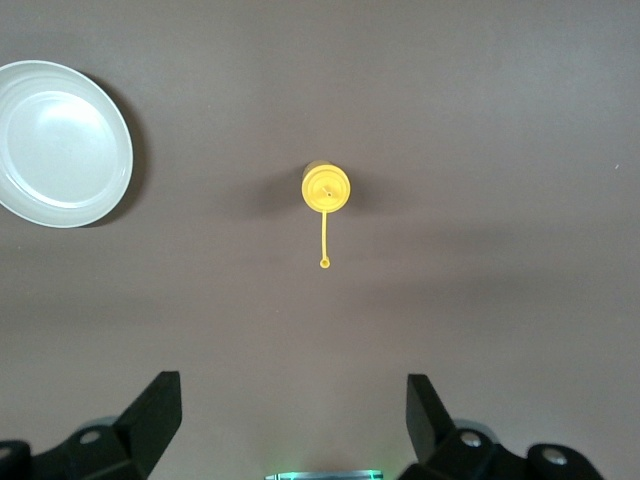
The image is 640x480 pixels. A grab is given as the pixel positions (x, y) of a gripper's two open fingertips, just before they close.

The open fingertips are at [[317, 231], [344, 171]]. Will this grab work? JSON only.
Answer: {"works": false, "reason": "finger_hits_object"}

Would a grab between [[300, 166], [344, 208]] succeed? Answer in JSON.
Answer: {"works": true}

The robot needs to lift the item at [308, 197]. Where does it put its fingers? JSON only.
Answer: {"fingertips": [[299, 212], [362, 191]]}

